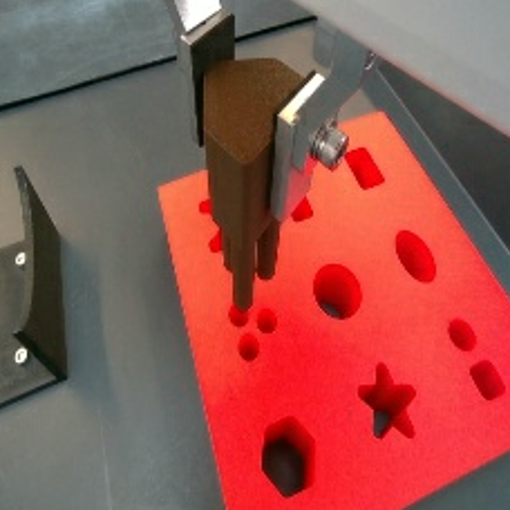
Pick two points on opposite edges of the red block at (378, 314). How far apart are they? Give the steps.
Real span ≈ 23.0 cm
Opposite edges: (193, 356), (499, 288)
Apparent span = √((499 - 193)² + (356 - 288)²) = 313 px
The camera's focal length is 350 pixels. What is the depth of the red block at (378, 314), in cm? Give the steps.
Depth = focal length · real span / apparent span = 350 · 23.0 / 313 = 25.7 cm
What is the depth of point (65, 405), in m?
0.279
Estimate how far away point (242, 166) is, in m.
0.118
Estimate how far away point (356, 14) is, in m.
0.071
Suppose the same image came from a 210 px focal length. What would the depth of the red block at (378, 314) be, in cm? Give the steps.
Depth = focal length · real span / apparent span = 210 · 23.0 / 313 = 15.4 cm
